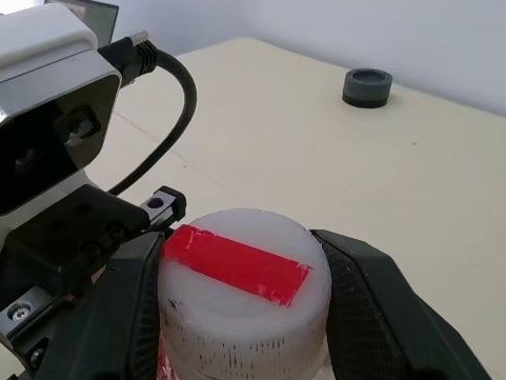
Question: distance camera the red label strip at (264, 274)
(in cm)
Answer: 8.3 centimetres.

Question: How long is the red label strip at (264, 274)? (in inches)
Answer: 1.2 inches.

